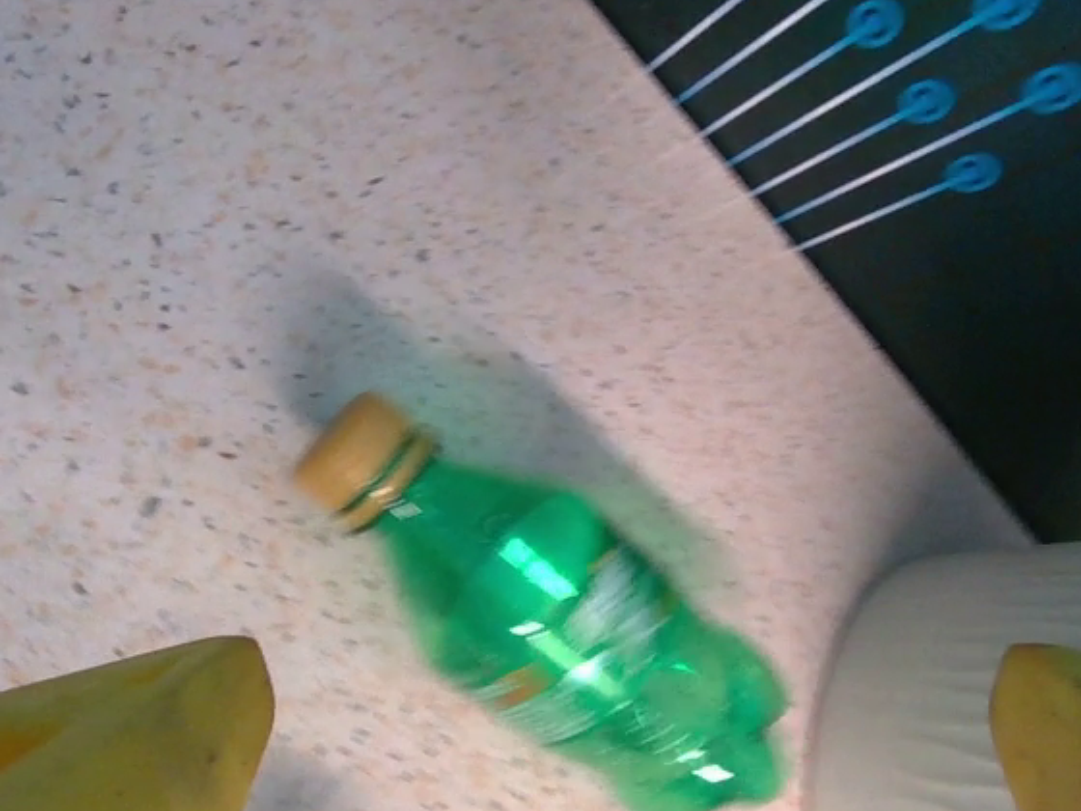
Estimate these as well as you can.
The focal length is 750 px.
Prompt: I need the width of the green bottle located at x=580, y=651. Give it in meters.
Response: 0.053 meters

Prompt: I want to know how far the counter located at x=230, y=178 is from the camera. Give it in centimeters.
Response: 20.5 centimeters

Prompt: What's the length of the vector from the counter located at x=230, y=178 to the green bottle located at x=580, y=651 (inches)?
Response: 6.2 inches

